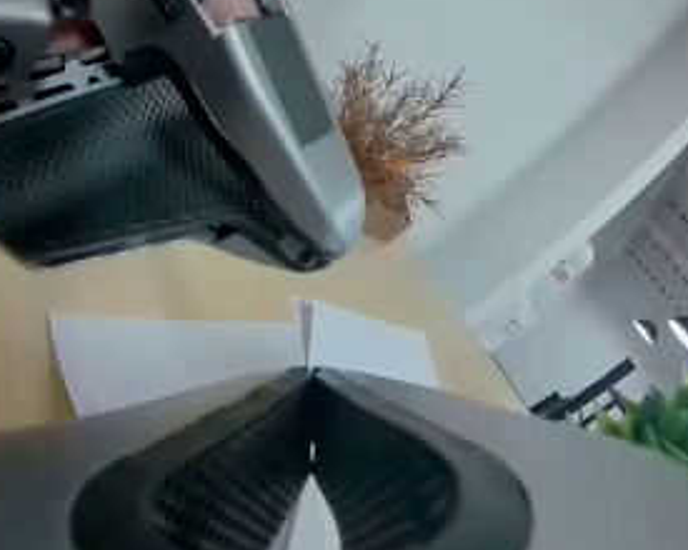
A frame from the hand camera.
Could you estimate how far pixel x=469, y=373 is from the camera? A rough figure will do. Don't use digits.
Twenty-eight inches.
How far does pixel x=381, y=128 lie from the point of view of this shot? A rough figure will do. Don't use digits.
Eighteen inches.
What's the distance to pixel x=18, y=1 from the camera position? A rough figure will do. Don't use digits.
Two inches.
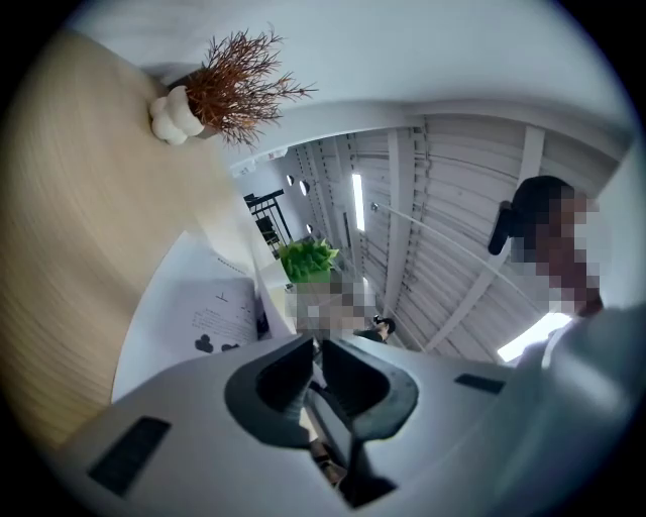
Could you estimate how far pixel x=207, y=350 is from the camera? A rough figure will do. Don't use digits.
Five inches.
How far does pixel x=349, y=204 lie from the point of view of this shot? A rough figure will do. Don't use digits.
One hundred fifty-two inches.
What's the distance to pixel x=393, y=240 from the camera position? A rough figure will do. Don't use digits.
One hundred five inches.
